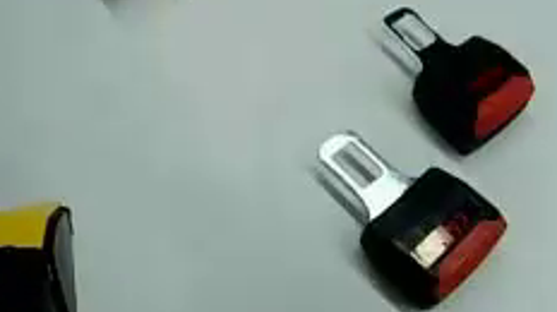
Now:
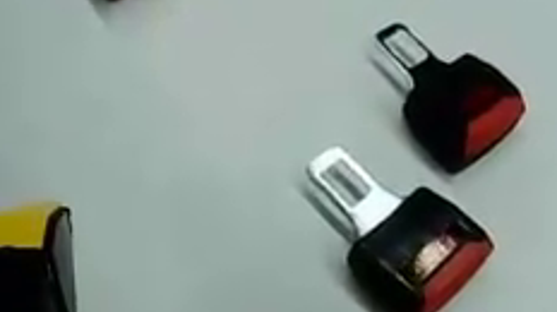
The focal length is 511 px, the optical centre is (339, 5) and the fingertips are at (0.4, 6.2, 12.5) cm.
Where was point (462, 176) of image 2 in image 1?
[473, 157]
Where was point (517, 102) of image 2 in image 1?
[526, 81]
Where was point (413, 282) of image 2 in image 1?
[427, 262]
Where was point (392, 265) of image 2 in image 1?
[406, 245]
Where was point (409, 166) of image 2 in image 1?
[420, 148]
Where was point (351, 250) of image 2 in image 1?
[364, 232]
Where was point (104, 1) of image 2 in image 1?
out of view
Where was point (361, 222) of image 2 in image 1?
[373, 204]
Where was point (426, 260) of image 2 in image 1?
[439, 240]
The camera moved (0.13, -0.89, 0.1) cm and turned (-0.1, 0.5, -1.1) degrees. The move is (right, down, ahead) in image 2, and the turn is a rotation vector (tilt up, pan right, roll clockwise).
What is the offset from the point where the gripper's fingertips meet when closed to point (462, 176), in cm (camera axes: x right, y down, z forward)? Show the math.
Same point in image 1: (473, 157)
Lens distortion: too large to triangulate
Estimated depth ≈ 25.1 cm
Right of the camera ≈ 6.4 cm
Down from the camera ≈ 8.9 cm
From the fingertips = (right, down, depth) - fingertips = (6.4, 8.9, 25.1) - (0.4, 6.2, 12.5) = (6.0, 2.7, 12.6) cm
Between the fingers? no
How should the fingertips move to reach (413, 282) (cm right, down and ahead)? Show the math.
Same point in image 1: (427, 262)
Lens distortion: too large to triangulate
Estimated depth ≈ 18.9 cm
Right of the camera ≈ 3.1 cm
Down from the camera ≈ 11.6 cm
From the fingertips = (right, down, depth) - fingertips = (3.1, 11.6, 18.9) - (0.4, 6.2, 12.5) = (2.7, 5.4, 6.4) cm
Between the fingers? no
